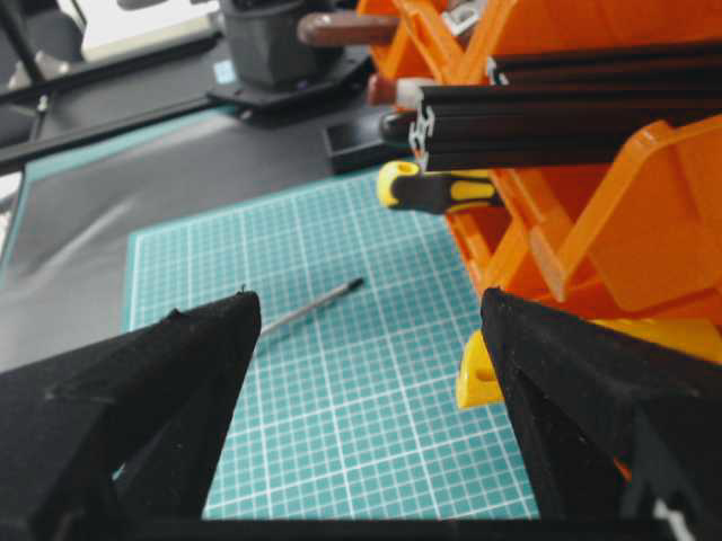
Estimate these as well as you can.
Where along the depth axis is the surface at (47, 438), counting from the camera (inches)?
approx. 3.0 in

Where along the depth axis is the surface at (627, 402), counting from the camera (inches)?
approx. 3.6 in

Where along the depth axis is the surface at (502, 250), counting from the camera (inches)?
approx. 12.2 in

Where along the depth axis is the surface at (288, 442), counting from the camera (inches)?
approx. 18.3 in

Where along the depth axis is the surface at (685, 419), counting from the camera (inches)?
approx. 3.3 in

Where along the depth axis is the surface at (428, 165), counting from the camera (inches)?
approx. 8.5 in

